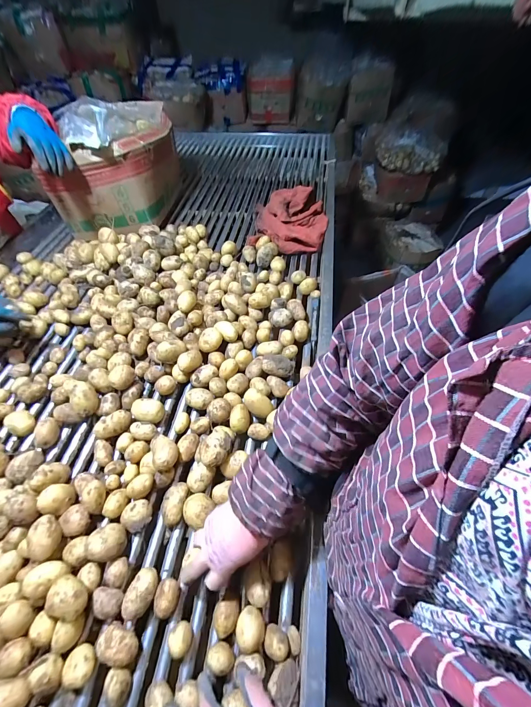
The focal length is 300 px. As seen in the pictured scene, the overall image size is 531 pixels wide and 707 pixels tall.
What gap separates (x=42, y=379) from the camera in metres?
0.643

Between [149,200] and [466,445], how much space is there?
42.96 inches

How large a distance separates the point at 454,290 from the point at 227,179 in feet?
4.822

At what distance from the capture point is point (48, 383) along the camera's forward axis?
0.626m

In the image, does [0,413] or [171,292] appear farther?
[171,292]

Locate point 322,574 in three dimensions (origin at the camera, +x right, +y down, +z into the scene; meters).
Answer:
(0.079, 0.303, 0.403)

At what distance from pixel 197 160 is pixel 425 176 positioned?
5.725 feet

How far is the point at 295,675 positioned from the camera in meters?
0.365

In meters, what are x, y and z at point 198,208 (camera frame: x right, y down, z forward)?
(-0.260, -0.567, 1.151)

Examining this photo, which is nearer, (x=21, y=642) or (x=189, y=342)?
(x=21, y=642)

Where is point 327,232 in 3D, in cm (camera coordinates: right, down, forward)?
(19.3, -37.8, 92.0)

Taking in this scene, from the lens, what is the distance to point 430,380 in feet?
0.614

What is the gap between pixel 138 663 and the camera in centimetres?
39.7

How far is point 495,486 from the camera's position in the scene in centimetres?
12.6

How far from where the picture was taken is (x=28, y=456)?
0.525 meters

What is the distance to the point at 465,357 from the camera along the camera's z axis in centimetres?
17.3

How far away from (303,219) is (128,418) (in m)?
0.791

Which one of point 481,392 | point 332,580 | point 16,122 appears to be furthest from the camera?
point 16,122

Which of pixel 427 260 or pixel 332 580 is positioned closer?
pixel 332 580

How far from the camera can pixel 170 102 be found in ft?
6.508

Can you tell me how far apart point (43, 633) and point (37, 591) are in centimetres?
5.2

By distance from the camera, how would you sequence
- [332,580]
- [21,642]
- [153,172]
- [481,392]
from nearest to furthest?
[481,392]
[332,580]
[21,642]
[153,172]

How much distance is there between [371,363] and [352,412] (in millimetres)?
71
